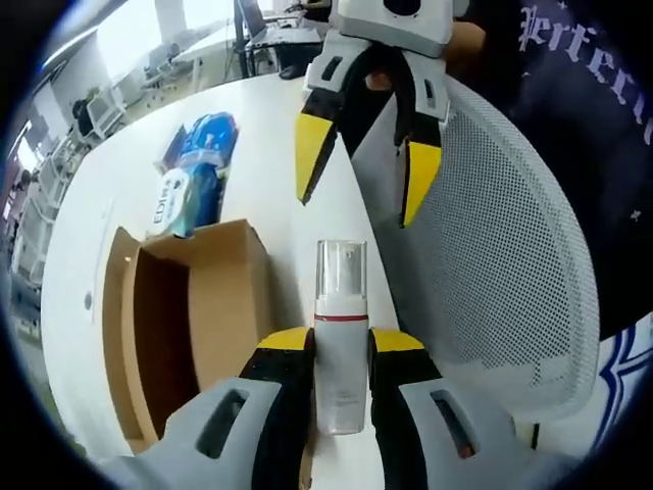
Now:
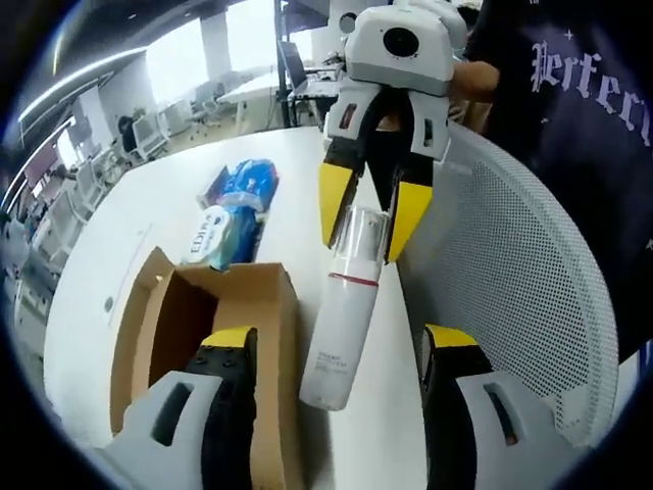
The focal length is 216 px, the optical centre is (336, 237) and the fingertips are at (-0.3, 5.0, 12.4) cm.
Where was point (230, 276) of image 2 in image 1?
[196, 241]
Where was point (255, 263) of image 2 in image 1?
[220, 224]
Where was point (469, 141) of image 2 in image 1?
[455, 93]
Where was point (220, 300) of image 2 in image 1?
[191, 269]
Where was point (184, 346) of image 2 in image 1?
[160, 323]
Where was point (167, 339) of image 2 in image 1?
[146, 321]
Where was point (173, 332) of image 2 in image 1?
[149, 312]
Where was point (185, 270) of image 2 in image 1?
[150, 244]
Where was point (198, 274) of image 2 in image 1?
[164, 246]
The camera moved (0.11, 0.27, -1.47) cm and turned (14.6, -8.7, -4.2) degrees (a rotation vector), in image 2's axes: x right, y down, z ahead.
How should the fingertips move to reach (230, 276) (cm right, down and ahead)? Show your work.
In image 1: (196, 241)
Lens distortion: too large to triangulate
Estimated depth ≈ 23.0 cm
Right of the camera ≈ -12.5 cm
Down from the camera ≈ 4.5 cm
Offset = (right, down, depth) - fingertips = (-12.5, 4.5, 23.0) - (-0.3, 5.0, 12.4) = (-12.2, -0.5, 10.6) cm
If I closed now, would that point be between the fingertips? no
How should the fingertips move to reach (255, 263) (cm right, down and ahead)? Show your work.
In image 1: (220, 224)
Lens distortion: small
Without the rotation = (220, 224) rotated by (-14.6, 8.7, 4.2) degrees = (258, 272)
Disparity in y = 272 - 263 = 9 px, too small to triangulate
Estimated depth ≈ 21.6 cm
Right of the camera ≈ -8.5 cm
Down from the camera ≈ 2.8 cm
Offset = (right, down, depth) - fingertips = (-8.5, 2.8, 21.6) - (-0.3, 5.0, 12.4) = (-8.2, -2.2, 9.2) cm
If I closed now, would that point be between the fingertips? no
